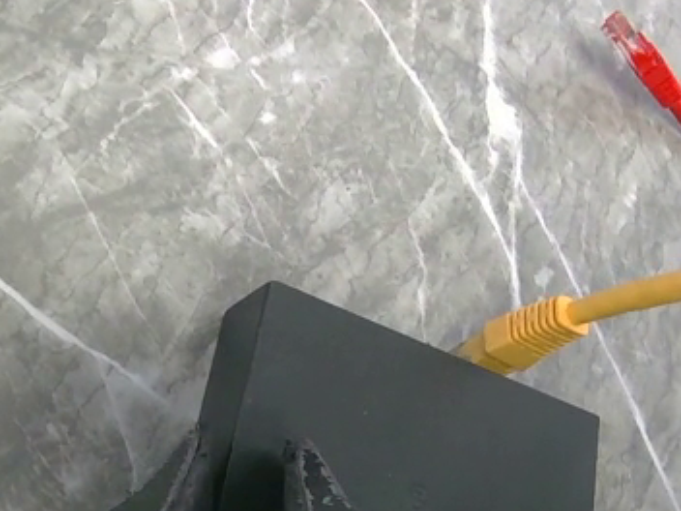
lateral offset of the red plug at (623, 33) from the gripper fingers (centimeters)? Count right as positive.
12.2
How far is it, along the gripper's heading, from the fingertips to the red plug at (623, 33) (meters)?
0.174
